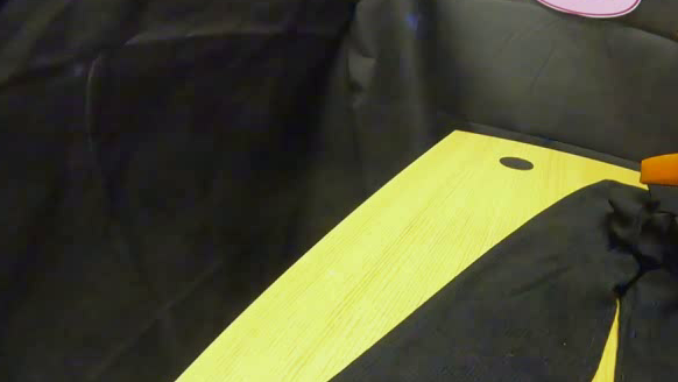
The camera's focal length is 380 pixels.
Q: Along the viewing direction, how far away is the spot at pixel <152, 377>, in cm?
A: 40.1 cm
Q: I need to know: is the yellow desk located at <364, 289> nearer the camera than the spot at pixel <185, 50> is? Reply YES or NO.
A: YES
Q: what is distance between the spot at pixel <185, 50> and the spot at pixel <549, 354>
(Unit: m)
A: 0.519 m
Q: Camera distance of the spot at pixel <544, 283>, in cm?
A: 22.5 cm
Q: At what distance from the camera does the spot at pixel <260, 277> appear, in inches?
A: 24.4 in
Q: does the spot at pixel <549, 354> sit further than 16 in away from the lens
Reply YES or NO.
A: NO
